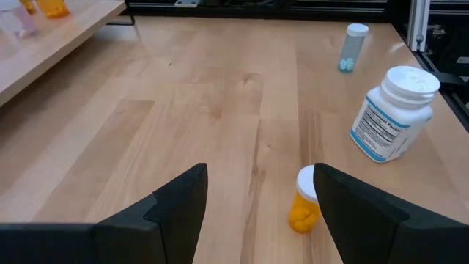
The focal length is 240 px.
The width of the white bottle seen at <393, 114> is 56 millimeters.
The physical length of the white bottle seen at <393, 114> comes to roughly 87 millimeters.
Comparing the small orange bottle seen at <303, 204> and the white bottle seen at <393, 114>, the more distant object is the white bottle.
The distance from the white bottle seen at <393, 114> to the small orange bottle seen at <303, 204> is 114 millimeters.
